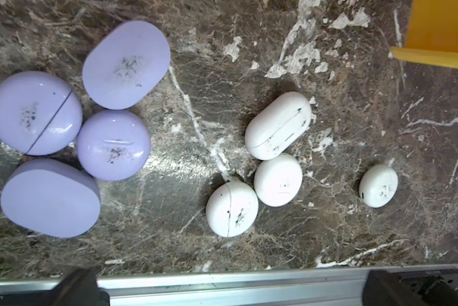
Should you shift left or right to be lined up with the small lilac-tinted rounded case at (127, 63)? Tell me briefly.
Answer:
Hmm, left.
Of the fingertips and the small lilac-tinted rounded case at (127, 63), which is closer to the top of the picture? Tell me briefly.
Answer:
The small lilac-tinted rounded case at (127, 63) is nearer the top of the picture than the fingertips.
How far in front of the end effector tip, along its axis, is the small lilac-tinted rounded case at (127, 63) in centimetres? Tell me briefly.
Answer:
11.1 centimeters forward.
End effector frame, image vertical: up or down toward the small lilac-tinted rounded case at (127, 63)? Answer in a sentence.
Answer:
Move the hand up.
